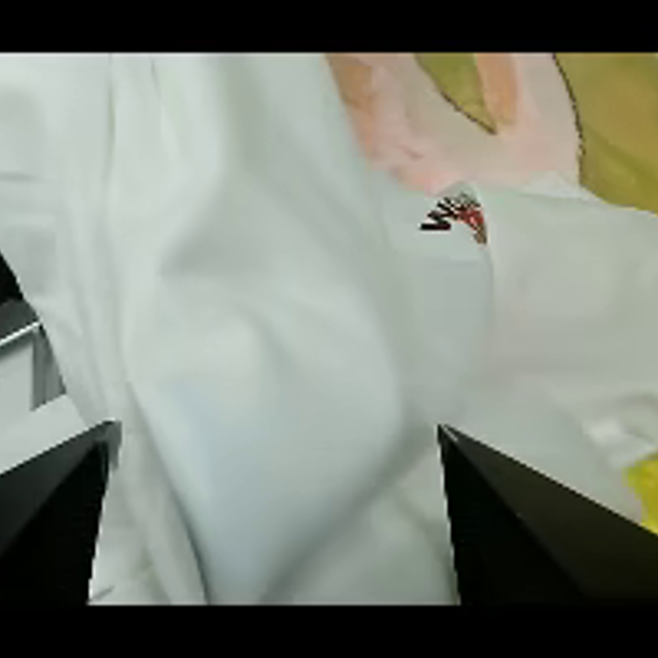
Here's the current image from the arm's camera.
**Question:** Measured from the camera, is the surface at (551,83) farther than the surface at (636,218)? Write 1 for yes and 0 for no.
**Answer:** 1

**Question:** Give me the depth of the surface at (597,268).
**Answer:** approximately 40.6 cm

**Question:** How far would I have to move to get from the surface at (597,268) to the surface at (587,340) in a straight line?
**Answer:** approximately 4.7 cm

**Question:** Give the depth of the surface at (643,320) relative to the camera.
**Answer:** approximately 38.8 cm

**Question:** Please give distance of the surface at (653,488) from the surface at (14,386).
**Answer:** approximately 45.2 cm

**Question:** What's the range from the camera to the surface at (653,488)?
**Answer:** approximately 34.6 cm

